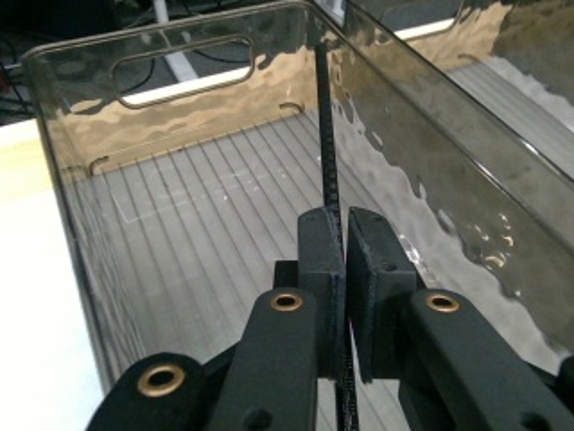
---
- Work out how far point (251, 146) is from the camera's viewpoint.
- 25.9 cm
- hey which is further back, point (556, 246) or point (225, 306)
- Point (225, 306)
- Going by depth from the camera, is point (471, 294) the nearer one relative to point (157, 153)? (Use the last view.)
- Yes
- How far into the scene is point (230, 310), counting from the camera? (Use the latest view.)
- 19.4 cm
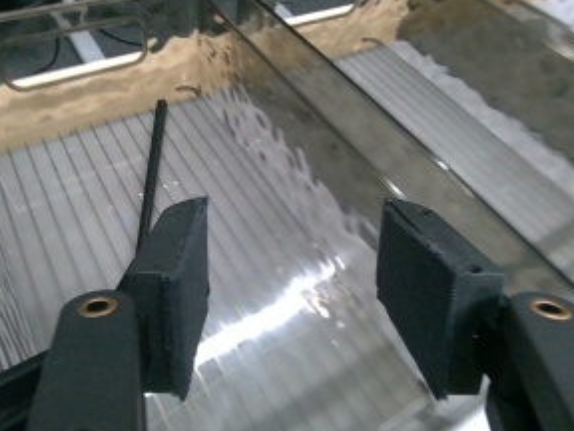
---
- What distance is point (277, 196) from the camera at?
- 26.1 cm
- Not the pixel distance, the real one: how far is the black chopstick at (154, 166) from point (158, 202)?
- 2.6 cm
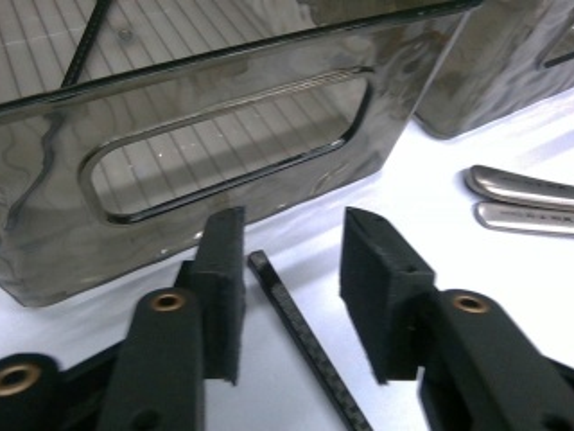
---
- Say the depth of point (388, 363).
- 7.7 cm
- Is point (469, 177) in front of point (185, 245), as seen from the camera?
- No
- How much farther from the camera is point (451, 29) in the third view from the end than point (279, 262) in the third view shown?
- 16.8 cm
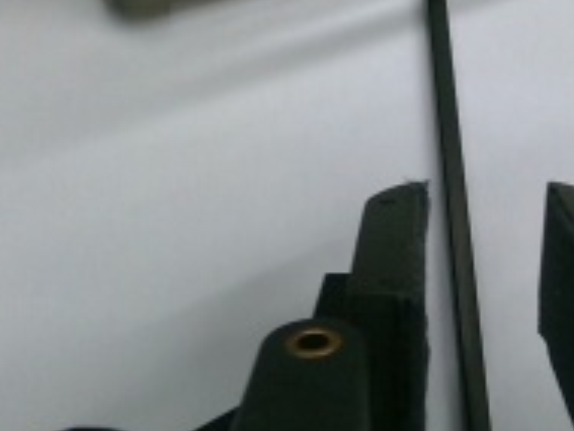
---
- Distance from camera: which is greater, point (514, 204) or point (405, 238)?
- Point (514, 204)
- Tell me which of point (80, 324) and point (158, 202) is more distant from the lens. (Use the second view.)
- Point (158, 202)
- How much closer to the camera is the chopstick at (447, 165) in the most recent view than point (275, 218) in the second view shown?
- 9.2 cm
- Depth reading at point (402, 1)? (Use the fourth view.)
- 19.1 cm
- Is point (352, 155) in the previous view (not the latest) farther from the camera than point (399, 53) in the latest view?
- No
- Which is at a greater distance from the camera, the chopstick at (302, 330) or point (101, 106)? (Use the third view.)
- The chopstick at (302, 330)
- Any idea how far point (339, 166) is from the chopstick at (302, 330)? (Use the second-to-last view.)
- 6.1 cm
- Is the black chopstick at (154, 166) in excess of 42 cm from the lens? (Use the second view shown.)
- No
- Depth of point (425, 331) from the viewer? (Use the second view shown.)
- 8.2 cm
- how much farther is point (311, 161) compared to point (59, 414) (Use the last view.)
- 2.6 cm
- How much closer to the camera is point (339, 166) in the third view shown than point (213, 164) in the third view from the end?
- 12.1 cm
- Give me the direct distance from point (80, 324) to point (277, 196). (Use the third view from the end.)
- 20.1 cm
